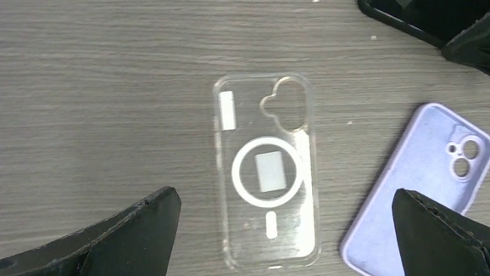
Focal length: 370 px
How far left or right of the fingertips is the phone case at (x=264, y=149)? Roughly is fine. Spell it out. Two centimetres left.
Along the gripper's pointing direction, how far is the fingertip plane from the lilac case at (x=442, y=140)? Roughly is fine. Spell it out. Twelve centimetres.
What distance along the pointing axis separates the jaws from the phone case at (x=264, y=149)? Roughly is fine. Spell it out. Ten centimetres.
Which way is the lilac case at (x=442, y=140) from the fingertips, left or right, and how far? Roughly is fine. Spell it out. Twelve centimetres right.
